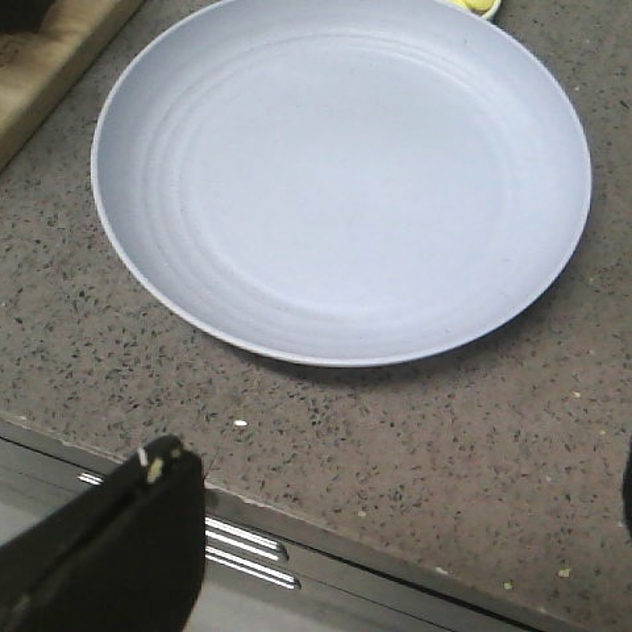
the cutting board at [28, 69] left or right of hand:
left
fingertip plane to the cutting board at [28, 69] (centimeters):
25.1
